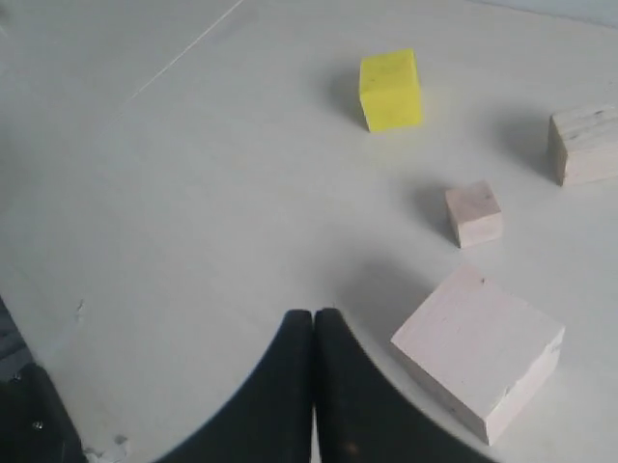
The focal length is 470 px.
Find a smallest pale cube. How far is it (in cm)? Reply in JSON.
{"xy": [473, 215], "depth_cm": 41.8}
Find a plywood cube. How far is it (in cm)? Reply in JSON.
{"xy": [584, 145], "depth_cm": 41.3}
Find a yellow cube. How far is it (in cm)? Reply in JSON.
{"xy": [391, 89], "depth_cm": 52.2}
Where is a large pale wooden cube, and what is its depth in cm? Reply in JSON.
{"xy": [478, 352], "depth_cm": 31.4}
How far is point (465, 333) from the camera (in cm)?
32.3
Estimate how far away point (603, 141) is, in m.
0.41
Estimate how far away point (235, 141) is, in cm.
65.2
